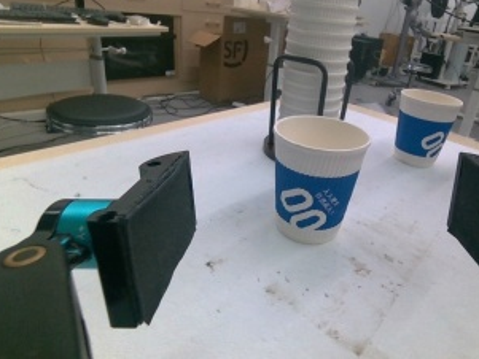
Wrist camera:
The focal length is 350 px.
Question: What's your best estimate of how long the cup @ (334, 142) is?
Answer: 10.6 cm

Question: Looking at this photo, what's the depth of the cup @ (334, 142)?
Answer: 30.2 cm

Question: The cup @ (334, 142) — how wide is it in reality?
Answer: 6.3 cm

